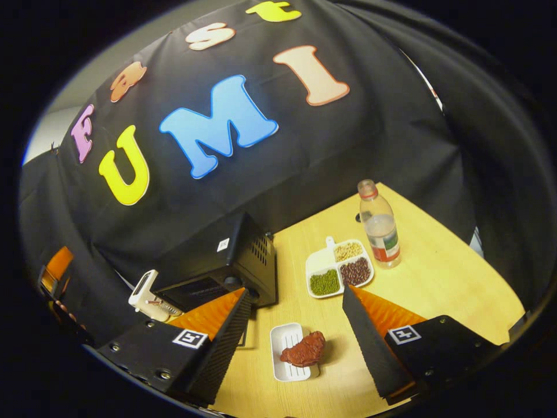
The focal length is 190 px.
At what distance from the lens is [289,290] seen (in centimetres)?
43.1

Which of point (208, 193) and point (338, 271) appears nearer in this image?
point (338, 271)

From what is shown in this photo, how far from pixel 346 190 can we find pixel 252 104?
0.464m

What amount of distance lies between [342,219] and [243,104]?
0.529 m

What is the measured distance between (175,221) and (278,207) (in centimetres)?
41.6

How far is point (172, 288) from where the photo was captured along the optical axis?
0.408m

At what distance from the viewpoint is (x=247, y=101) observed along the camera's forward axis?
49.6 centimetres

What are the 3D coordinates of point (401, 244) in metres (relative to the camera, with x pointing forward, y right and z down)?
(0.364, 0.291, 0.095)

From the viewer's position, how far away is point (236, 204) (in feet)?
2.122

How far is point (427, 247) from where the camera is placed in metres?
0.309

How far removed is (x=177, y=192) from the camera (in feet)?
2.016

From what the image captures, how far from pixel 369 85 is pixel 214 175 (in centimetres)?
65.3

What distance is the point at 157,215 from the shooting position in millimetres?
638

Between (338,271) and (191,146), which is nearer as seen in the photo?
(338,271)

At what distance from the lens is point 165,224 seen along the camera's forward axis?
657 mm

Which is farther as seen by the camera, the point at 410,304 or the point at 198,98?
the point at 198,98

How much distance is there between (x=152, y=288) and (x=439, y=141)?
1.129 m

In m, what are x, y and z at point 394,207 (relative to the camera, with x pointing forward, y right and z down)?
(0.477, 0.345, -0.007)

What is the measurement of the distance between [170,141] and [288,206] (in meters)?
0.506

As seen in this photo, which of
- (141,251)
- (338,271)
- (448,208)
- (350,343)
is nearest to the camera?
(350,343)

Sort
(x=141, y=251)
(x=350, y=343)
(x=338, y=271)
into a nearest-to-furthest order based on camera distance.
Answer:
(x=350, y=343) → (x=338, y=271) → (x=141, y=251)

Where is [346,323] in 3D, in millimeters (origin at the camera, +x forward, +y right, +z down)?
(276, 127, 251)

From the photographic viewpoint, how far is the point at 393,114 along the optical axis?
47.0cm
